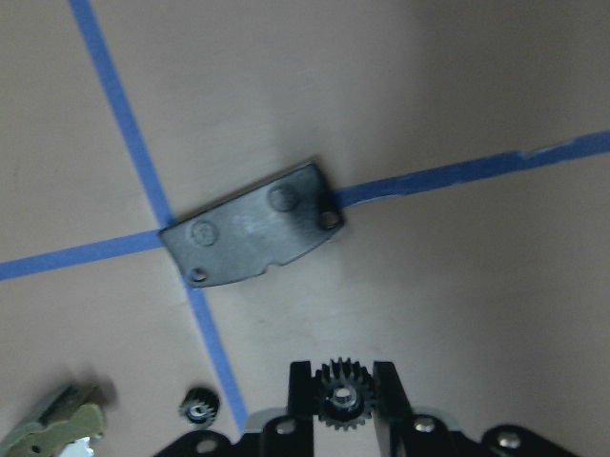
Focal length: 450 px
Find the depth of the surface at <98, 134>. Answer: About 21.3 cm
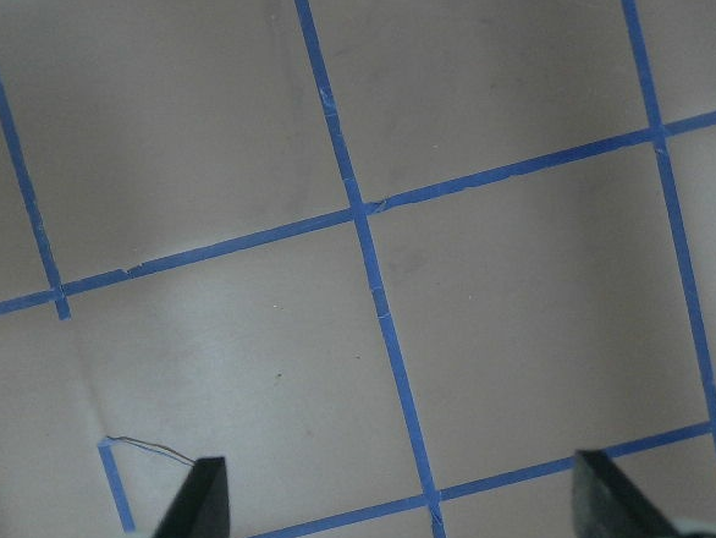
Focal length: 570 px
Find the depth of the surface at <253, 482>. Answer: About 46.4 cm
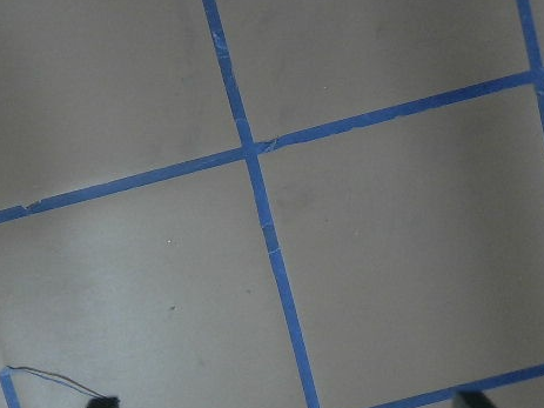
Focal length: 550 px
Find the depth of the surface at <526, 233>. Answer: About 46.1 cm
